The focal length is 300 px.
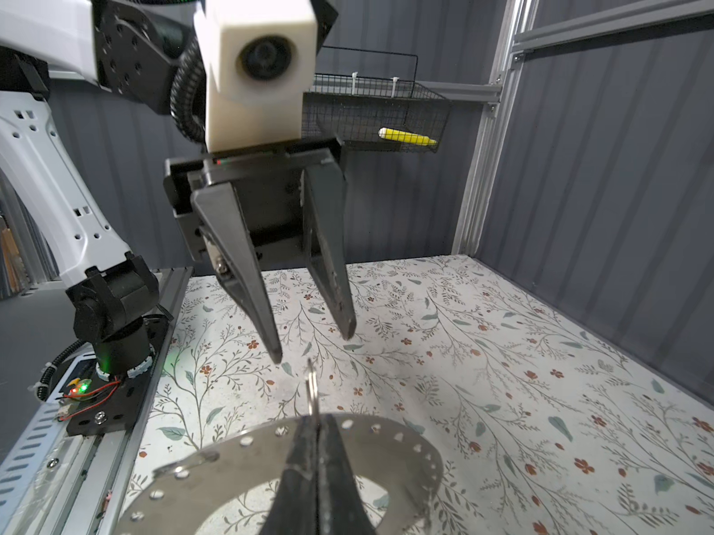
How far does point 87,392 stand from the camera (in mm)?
338

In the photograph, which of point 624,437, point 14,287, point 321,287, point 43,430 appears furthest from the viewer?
point 14,287

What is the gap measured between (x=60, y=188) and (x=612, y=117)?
0.821m

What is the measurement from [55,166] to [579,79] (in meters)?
0.837

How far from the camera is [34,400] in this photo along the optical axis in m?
0.329

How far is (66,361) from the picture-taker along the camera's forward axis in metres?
0.383

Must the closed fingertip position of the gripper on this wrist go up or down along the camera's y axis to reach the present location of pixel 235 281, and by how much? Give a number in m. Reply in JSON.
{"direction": "up", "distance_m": 0.041}

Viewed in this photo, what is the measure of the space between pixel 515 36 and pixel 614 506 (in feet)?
2.557

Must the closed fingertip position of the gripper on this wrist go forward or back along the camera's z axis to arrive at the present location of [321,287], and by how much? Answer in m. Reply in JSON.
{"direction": "forward", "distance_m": 0.075}

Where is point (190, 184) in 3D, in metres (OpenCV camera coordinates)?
(-0.083, -0.039, 0.139)

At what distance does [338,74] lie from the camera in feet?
2.004

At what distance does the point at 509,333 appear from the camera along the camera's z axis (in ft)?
1.844

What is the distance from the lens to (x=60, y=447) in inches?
11.30

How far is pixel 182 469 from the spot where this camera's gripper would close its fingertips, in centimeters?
5.6

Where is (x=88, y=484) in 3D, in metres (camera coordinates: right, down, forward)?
(-0.265, 0.201, 0.267)

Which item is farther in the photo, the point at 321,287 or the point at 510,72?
the point at 510,72

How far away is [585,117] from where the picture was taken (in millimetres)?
606

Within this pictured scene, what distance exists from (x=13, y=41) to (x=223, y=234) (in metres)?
0.315

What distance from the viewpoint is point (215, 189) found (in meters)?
0.136

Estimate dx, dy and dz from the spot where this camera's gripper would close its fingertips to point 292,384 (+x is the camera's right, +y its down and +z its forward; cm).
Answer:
(-7.7, 10.1, 31.1)

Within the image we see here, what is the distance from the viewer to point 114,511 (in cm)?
25.3

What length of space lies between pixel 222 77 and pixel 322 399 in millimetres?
368

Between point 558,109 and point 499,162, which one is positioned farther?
point 499,162

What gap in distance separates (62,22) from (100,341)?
0.999 feet

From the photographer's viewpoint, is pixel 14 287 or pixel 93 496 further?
pixel 14 287

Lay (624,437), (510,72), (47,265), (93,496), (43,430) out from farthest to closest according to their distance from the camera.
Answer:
(510,72)
(47,265)
(624,437)
(43,430)
(93,496)

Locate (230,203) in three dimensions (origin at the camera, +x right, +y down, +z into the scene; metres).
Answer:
(-0.061, -0.028, 0.136)
